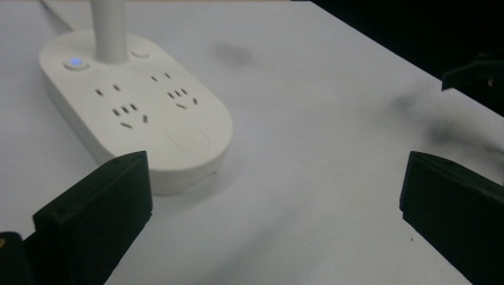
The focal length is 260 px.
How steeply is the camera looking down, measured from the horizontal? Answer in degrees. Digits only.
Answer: 44
